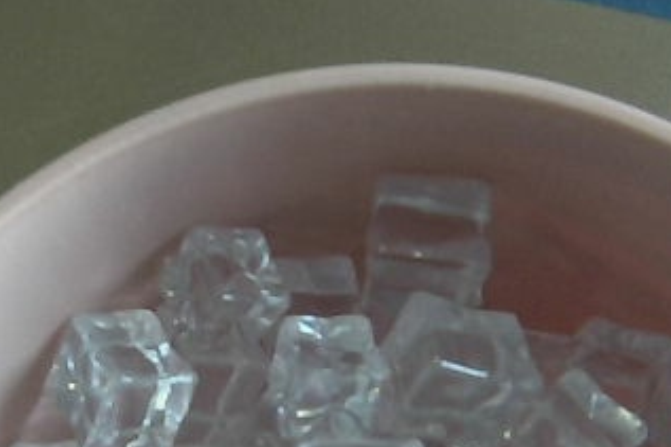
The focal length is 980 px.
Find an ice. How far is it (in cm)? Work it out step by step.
Location: (121, 382)
Opposite edges: (49, 384), (193, 384)
Apparent span = 193 - 49 = 144 px
Physical span ≈ 3.0 cm
Depth = focal length * physical span / apparent span = 980 * 3.0 / 144 = 20.4 cm
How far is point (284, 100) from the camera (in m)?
0.155
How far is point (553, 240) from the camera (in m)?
0.191
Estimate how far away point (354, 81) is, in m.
0.153
